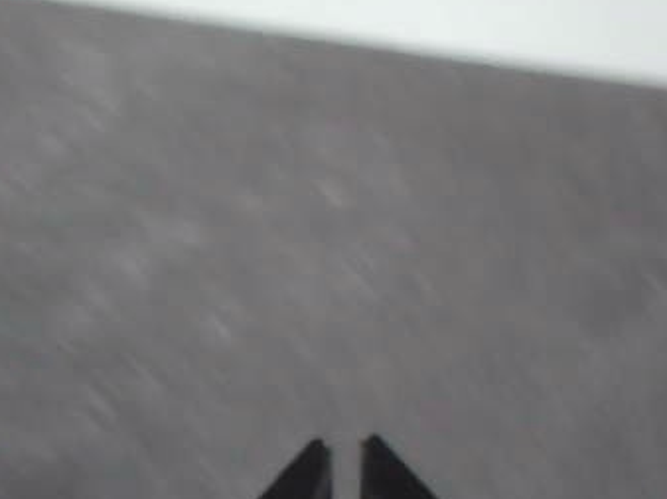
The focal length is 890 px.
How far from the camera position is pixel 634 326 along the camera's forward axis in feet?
1.28

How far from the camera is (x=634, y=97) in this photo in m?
0.65

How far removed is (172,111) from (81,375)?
0.25 m

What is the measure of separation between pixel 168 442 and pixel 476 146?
31.0 centimetres

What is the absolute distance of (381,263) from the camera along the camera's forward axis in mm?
411

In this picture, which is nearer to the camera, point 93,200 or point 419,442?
point 419,442

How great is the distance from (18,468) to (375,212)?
0.23 meters

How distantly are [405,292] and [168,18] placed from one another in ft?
1.28

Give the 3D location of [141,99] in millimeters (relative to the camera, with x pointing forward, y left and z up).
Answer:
(544, 117, 92)

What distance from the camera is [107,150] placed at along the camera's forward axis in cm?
48.0

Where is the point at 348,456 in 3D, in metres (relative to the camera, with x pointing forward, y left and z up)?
(0.301, -0.005, -0.070)

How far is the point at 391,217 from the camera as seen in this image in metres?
0.45

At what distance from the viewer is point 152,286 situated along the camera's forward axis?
375 millimetres

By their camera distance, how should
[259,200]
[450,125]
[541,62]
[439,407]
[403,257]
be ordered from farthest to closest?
[541,62]
[450,125]
[259,200]
[403,257]
[439,407]

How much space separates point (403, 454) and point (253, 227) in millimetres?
159

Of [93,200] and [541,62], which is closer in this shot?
[93,200]

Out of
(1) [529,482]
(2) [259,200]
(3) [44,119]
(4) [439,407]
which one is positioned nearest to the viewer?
(1) [529,482]

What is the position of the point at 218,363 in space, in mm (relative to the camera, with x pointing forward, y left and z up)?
(336, 44, -43)

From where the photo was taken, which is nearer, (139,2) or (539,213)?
(539,213)

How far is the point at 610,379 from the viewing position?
0.35 metres

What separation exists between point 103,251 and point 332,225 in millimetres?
110

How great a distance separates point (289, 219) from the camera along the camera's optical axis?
1.433ft

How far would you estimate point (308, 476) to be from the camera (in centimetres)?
10.8
